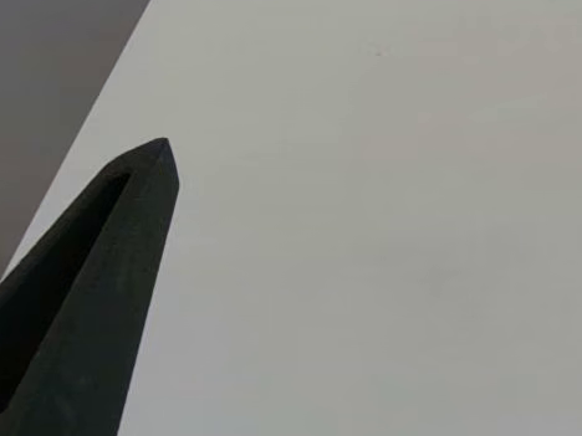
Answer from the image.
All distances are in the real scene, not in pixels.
| Euclidean distance the spot at (x=187, y=104) to the spot at (x=67, y=91) | 39.4 centimeters. |
| nearer the camera, the spot at (x=443, y=102) or the spot at (x=54, y=51) | The spot at (x=443, y=102). |
| foreground pick, the spot at (x=67, y=91) vs the spot at (x=187, y=104) | The spot at (x=187, y=104). |
| camera-to-spot at (x=286, y=13) distance | 61.3 centimeters. |
| the spot at (x=486, y=154) depth value | 43.8 centimeters. |
